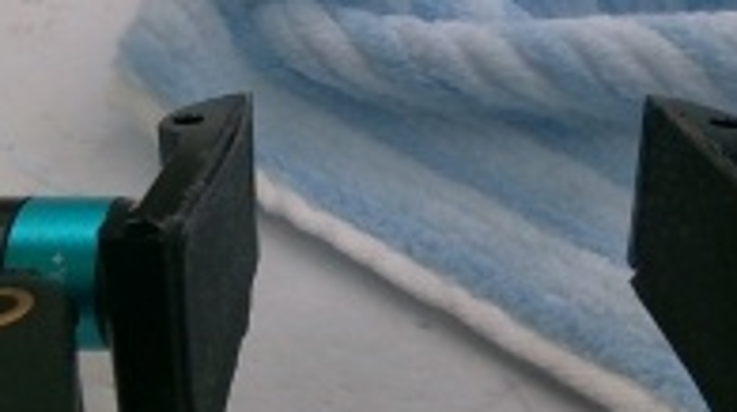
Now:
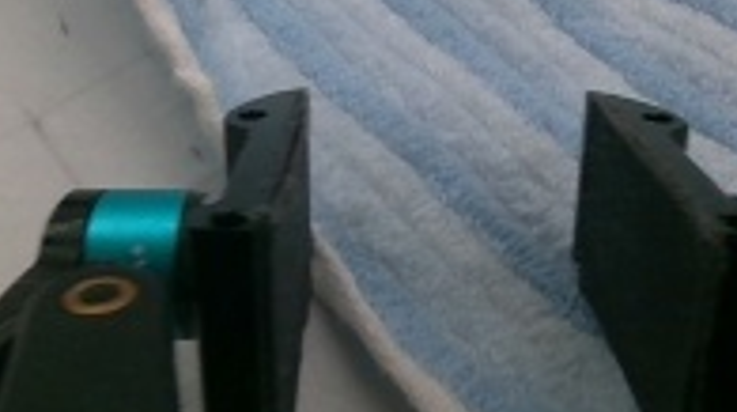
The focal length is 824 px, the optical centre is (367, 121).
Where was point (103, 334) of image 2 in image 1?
on the gripper
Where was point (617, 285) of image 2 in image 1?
on the gripper
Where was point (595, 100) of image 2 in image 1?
on the gripper
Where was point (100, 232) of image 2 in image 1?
on the gripper
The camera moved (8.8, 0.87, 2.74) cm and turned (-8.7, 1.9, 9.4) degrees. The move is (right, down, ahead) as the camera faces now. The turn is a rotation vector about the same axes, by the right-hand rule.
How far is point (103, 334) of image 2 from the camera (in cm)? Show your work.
In image 1: it moves with the camera, so can't triangulate
Depth ~ 6.3 cm
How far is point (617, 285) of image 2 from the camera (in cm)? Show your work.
In image 1: it moves with the camera, so can't triangulate
Depth ~ 8.5 cm
